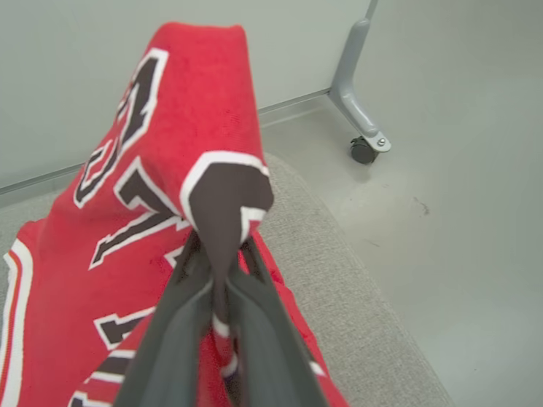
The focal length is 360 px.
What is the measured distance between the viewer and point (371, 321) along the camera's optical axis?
0.993 feet

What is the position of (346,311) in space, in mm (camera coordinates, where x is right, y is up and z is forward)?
(59, -87, 305)

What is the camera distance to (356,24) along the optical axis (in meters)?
0.726

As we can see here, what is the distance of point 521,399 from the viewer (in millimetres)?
591

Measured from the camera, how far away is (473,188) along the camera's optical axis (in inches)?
31.27

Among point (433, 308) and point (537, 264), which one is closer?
point (433, 308)

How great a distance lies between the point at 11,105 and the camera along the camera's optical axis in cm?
49.6

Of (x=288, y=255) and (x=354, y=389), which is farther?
(x=288, y=255)

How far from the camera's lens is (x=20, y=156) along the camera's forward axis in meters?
0.575

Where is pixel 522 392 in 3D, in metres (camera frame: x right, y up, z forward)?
(0.371, -0.282, 0.598)

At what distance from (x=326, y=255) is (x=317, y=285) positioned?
3.3 centimetres

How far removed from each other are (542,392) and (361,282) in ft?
1.595

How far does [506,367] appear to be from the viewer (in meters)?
0.614

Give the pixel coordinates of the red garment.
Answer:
(184, 114)

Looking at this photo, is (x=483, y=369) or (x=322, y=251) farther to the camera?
(x=483, y=369)

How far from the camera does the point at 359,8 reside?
2.314ft

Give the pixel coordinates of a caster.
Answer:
[363, 150]

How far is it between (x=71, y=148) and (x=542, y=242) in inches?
35.86

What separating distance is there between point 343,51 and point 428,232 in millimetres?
400

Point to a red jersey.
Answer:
[60,289]
